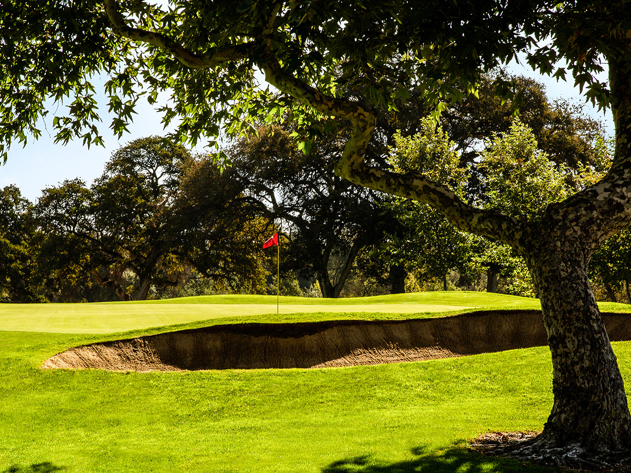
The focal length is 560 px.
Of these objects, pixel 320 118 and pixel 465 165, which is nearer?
pixel 320 118

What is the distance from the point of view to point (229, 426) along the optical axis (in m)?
8.77

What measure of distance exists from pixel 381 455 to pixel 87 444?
4106 mm

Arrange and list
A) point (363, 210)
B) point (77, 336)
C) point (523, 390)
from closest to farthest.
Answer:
1. point (523, 390)
2. point (77, 336)
3. point (363, 210)

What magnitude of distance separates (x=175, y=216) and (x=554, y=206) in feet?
113

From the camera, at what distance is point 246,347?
1427 centimetres

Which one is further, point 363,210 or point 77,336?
point 363,210

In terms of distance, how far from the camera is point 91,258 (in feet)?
143

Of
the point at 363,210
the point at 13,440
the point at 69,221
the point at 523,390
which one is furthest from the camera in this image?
the point at 69,221

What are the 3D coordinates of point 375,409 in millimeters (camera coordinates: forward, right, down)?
(9673, 1011, 2950)

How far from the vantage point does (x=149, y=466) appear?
6831 mm

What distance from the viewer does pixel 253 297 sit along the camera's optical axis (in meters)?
27.3

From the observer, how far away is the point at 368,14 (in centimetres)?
623

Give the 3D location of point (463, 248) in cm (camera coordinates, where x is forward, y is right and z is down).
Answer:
(3009, 778, 62)

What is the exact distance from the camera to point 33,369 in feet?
36.6

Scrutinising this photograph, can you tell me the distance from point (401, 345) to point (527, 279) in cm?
2056

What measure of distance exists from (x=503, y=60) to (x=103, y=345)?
10644mm

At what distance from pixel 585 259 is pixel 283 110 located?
5.94m

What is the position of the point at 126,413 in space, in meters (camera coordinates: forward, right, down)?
(9.37, -3.20, 3.00)

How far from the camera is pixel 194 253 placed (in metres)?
42.3

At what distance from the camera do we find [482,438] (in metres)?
7.92

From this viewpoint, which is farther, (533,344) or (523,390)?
(533,344)

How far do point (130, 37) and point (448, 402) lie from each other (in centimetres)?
801
